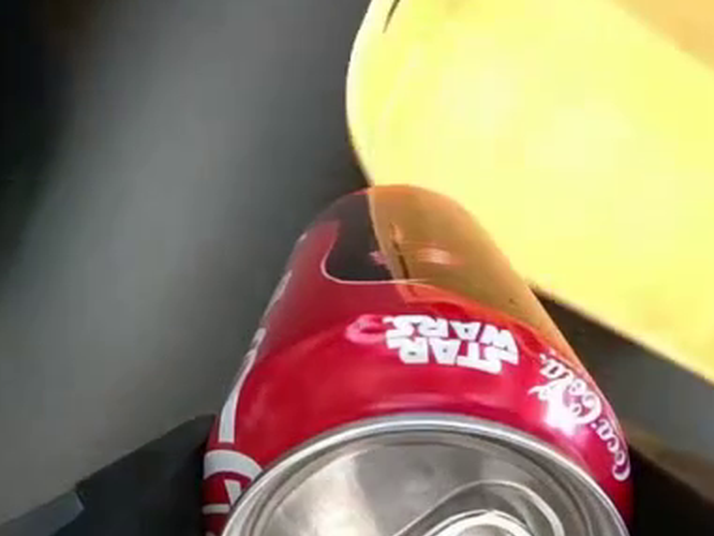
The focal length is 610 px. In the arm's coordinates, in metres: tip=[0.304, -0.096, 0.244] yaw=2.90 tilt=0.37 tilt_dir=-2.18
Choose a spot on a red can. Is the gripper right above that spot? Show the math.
Red can: at (411, 490)
Going straight down, the gripper lands at: (407, 449)
Gap right in the picture ~ -0.006 m
Gap up in the picture ~ 0.001 m
Picture right, in the arm's axes = (cos(yaw), sin(yaw)) = (cos(2.90), sin(2.90)) = (-0.971, 0.239)
Picture up, in the arm's axes = (-sin(yaw), cos(yaw)) = (-0.239, -0.971)
Move = gap right * picture right + gap up * picture up = -0.006 * (-0.971, 0.239) + 0.001 * (-0.239, -0.971) = (0.006, -0.002) m
Target = tip + move = (0.304, -0.096) + (0.006, -0.002) = (0.310, -0.098) m
Length of the move = sqrt(0.006**2 + (-0.002)**2) = 0.006 m
Lined up (within 0.02 m)? 0.006 < 0.02, so yes
